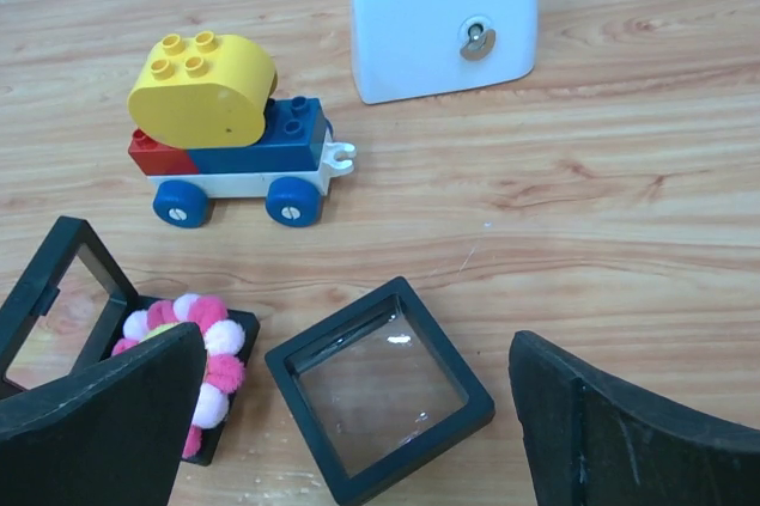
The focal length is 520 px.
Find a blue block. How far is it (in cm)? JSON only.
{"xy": [286, 151], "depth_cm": 24.4}
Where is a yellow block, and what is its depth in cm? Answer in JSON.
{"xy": [206, 83], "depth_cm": 21.2}
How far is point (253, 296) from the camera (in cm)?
25.6
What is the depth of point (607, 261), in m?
0.237
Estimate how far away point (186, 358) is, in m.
0.135
